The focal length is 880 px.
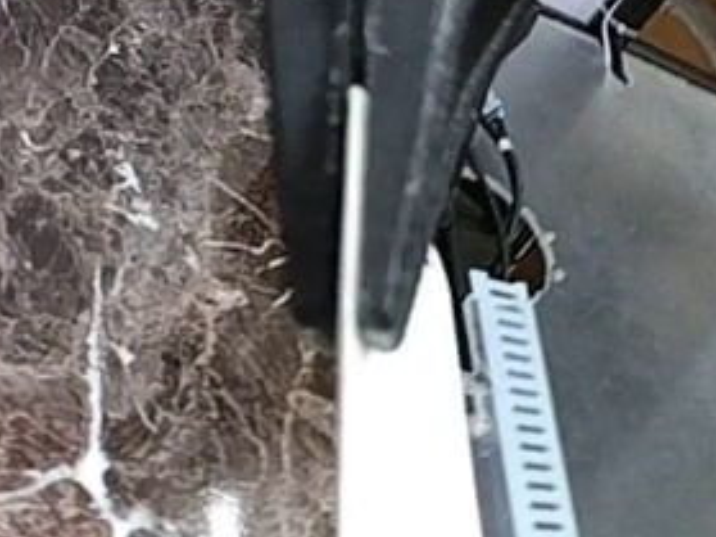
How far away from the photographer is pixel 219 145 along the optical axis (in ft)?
1.55

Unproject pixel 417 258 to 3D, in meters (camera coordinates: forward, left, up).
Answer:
(0.083, -0.006, 0.001)

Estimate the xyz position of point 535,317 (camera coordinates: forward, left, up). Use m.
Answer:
(0.501, -0.102, -0.028)

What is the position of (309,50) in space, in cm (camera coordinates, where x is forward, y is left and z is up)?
(7.7, 0.4, 1.9)

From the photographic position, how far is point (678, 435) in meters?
0.50

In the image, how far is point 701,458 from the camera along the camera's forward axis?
1.632 feet

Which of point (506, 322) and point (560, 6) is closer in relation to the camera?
point (506, 322)

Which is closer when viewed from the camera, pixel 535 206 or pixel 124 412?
pixel 124 412

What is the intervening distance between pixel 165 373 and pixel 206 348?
25 mm

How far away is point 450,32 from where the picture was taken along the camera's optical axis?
0.08m

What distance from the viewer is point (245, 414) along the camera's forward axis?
0.38m

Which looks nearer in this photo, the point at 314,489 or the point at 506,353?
the point at 314,489

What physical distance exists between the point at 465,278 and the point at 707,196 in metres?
0.31

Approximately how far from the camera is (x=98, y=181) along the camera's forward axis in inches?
16.53

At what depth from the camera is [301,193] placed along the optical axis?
7.9 cm

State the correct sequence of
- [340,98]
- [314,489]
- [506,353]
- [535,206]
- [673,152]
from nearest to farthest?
[340,98], [314,489], [506,353], [535,206], [673,152]

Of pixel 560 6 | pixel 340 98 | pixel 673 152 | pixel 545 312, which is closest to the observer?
pixel 340 98

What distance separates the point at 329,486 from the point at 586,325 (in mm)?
214

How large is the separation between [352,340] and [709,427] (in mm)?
499

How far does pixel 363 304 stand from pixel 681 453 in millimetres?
468

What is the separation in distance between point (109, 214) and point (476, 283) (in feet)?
0.68

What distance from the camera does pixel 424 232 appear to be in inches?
3.30

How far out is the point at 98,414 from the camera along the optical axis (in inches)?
13.72
